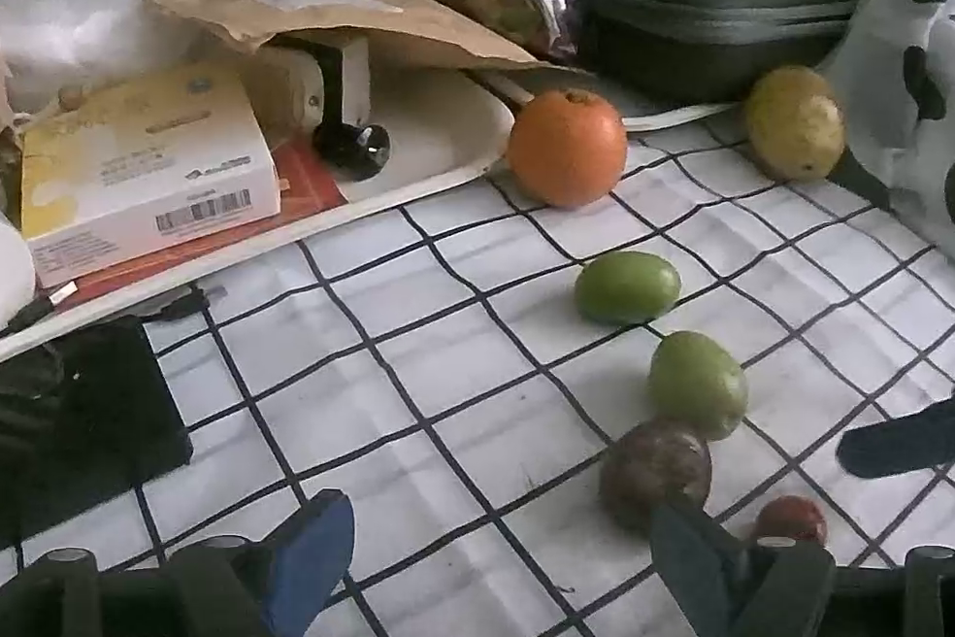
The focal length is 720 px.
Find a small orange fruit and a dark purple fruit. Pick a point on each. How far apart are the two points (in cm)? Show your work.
Small orange fruit: at (565, 155), depth ≈ 29.5 cm
Dark purple fruit: at (656, 462), depth ≈ 19.9 cm
Difference in the image plane ≈ 11.3 cm
Depth difference = 29.5 − 19.9 = 9.6 cm
Straight-line distance = √(difference in the image plane² + depth difference²) = √(11.3² + 9.6²) = 14.8 cm
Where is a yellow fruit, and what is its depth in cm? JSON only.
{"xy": [791, 107], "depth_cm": 32.6}
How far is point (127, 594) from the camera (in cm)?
8.6
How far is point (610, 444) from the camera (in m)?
0.229
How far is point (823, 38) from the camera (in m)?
0.360
